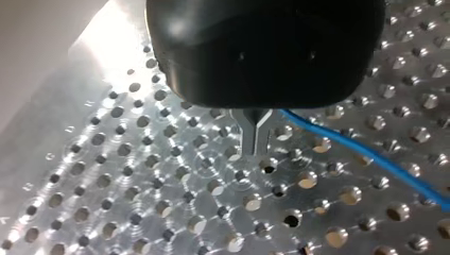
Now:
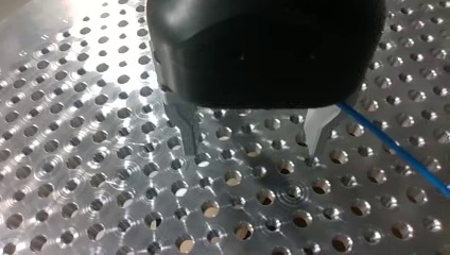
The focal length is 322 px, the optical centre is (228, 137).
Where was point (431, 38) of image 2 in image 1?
out of view
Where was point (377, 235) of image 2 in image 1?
out of view
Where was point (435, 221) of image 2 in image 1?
out of view
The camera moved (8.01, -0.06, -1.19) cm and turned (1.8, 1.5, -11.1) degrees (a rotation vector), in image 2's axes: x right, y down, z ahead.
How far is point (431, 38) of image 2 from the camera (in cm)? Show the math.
Same point in image 1: out of view, so can't triangulate
Depth ~ 20.6 cm
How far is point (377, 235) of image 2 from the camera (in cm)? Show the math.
Same point in image 1: out of view, so can't triangulate
Depth ~ 14.5 cm
